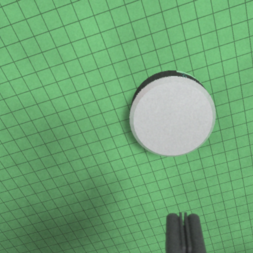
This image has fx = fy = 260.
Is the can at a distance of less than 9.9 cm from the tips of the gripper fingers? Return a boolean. false
